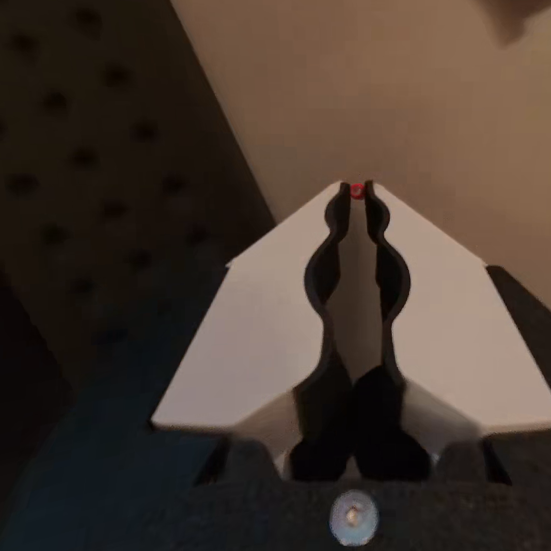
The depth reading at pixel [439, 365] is 3 inches.
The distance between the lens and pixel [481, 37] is 5 inches.
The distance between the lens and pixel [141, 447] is 3 inches.
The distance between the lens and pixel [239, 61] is 7 inches.
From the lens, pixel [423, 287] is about 3 inches away.
